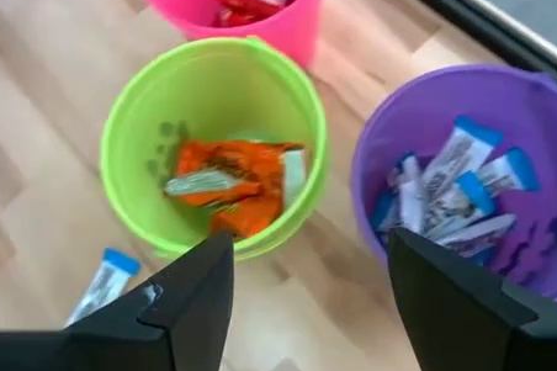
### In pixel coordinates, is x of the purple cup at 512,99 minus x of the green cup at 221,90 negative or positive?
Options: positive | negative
positive

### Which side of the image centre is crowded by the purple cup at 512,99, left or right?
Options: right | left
right

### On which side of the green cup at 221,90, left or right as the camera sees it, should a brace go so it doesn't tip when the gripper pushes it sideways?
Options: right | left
left

